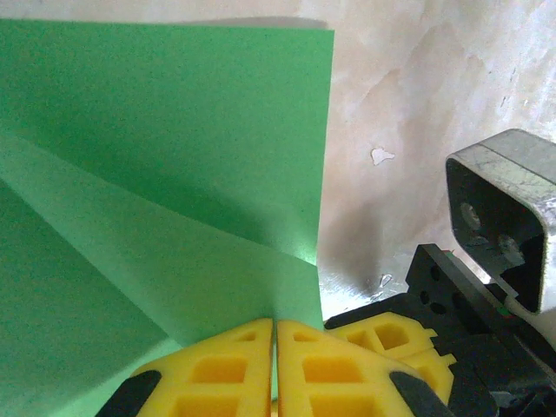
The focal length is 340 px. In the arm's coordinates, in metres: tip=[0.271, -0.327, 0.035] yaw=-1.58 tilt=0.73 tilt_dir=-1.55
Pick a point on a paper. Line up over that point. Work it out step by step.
Paper: at (175, 156)
Where the gripper would land: (234, 301)
Offset right in the picture ≈ -0.014 m
Offset up in the picture ≈ 0.049 m
Picture right, in the arm's axes = (cos(yaw), sin(yaw)) = (cos(-1.58), sin(-1.58)) = (-0.009, -1.000)
Picture up, in the arm's axes = (-sin(yaw), cos(yaw)) = (1.000, -0.009)
Move = offset right × picture right + offset up × picture up = -0.014 × (-0.009, -1.000) + 0.049 × (1.000, -0.009) = (0.049, 0.014) m
Goal = tip + move = (0.271, -0.327) + (0.049, 0.014) = (0.320, -0.313) m
Distance to move = √(0.049² + 0.014²) = 0.051 m
Already lined up (within 0.02 m)? 0.051 ≥ 0.02, so no
